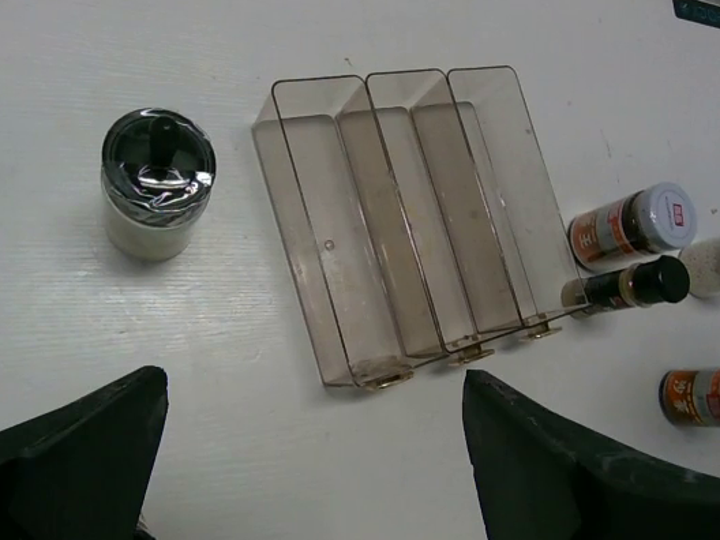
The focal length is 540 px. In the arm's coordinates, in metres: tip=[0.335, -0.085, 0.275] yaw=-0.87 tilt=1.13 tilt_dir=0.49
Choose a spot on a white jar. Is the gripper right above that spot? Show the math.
White jar: pixel (157, 154)
Going straight down, the gripper lands at: (180, 411)
Offset right in the image ≈ -0.035 m
Offset up in the image ≈ 0.133 m
Image right, in the arm's axes = (cos(yaw), sin(yaw)) = (cos(-0.87), sin(-0.87)) = (0.645, -0.764)
Image up, in the arm's axes = (-sin(yaw), cos(yaw)) = (0.764, 0.645)
Move = offset right * image right + offset up * image up = -0.035 * (0.645, -0.764) + 0.133 * (0.764, 0.645) = (0.079, 0.113) m
Target = tip + move = (0.335, -0.085) + (0.079, 0.113) = (0.414, 0.028) m
Distance to move = sqrt(0.079^2 + 0.113^2) = 0.138 m
Lined up (within 0.02 m)? 0.138 >= 0.02, so no
